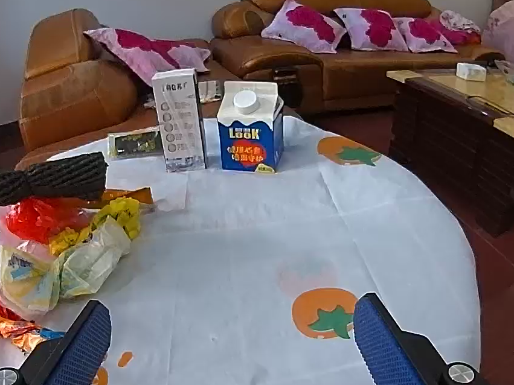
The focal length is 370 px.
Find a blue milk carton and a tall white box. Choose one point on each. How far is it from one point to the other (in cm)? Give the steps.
Blue milk carton: pixel (250, 128), depth: about 45.4 cm
Tall white box: pixel (180, 122), depth: about 46.5 cm
Gap in the image plane: about 8.8 cm
Depth gap = 46.5 - 45.4 = 1.1 cm
Distance = sqrt(gap in the image plane^2 + depth gap^2) = sqrt(8.8^2 + 1.1^2) = 8.9 cm
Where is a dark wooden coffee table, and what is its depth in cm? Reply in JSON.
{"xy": [499, 134], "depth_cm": 107.1}
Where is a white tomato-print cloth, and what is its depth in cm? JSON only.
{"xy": [246, 243], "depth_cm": 36.2}
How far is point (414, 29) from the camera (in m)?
2.352
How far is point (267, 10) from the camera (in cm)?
237.9
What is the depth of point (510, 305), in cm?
93.0
